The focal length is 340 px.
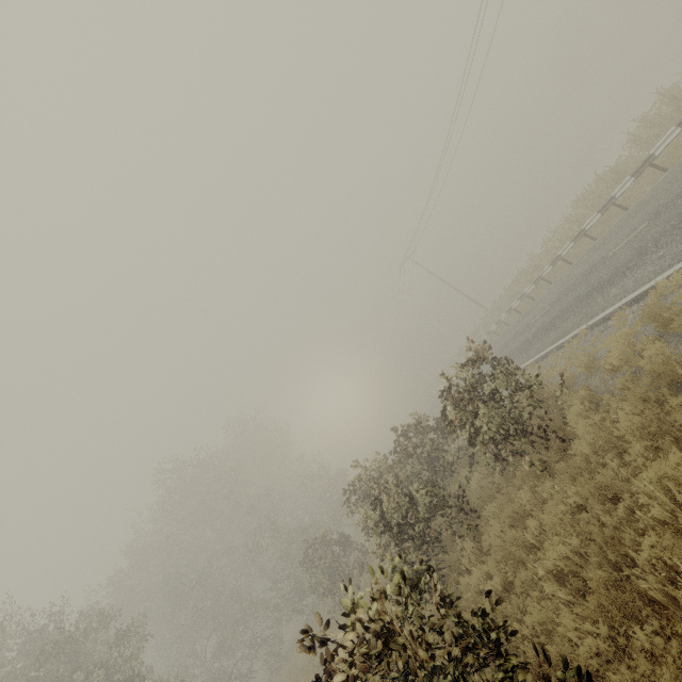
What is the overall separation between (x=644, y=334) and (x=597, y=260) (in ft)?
26.8

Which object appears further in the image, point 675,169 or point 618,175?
point 618,175

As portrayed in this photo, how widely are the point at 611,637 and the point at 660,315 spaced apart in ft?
18.2

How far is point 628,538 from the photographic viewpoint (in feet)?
14.3

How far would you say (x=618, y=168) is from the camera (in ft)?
53.2

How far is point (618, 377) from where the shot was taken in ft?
23.6

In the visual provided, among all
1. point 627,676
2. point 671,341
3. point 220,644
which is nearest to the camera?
point 627,676

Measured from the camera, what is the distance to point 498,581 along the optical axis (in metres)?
6.39

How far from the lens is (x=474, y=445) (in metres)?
8.41

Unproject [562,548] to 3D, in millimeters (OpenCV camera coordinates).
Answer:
(3166, 2968, 4883)

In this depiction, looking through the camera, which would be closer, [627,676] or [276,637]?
[627,676]

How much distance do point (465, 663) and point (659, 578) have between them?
8.29 ft

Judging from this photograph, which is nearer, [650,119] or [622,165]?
[650,119]

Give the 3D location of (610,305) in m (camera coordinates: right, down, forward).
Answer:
(7.55, -1.00, 9.56)

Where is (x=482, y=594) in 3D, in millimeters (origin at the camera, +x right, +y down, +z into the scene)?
(2936, 5262, 7090)

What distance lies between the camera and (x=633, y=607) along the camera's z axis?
364 centimetres

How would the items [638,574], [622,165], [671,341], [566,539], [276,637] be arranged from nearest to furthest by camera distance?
[638,574], [566,539], [671,341], [622,165], [276,637]

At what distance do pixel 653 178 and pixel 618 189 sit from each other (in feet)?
3.86

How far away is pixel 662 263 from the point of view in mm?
8086
